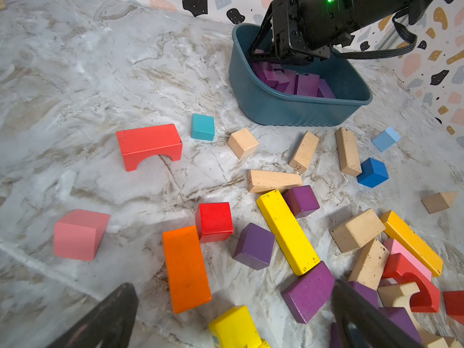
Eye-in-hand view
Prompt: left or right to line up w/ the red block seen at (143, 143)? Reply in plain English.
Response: The answer is left.

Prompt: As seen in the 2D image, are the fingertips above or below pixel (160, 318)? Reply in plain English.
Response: The fingertips appear above pixel (160, 318) in the 2D image.

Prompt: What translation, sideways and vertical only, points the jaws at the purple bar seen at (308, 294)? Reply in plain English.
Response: Adjust 7.1 centimeters to the right and 9.2 centimeters down.

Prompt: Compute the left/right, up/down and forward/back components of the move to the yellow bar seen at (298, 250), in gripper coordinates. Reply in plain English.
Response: Measured from the fingertips in the gripper's frame, the yellow bar seen at (298, 250) lies 6.8 centimeters to the right, 7.0 centimeters down and 9.2 centimeters forward.

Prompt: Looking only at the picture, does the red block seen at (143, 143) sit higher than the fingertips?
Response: Yes.

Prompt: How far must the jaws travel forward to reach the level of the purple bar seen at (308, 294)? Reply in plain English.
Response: 6.1 centimeters forward.

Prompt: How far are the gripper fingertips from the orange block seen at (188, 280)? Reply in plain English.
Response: 6.8 centimeters, roughly.

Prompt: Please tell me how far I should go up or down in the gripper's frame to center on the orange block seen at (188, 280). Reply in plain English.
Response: For the arm to point straight at the orange block seen at (188, 280), its up/down shift in the end effector's frame is 4.4 centimeters down.

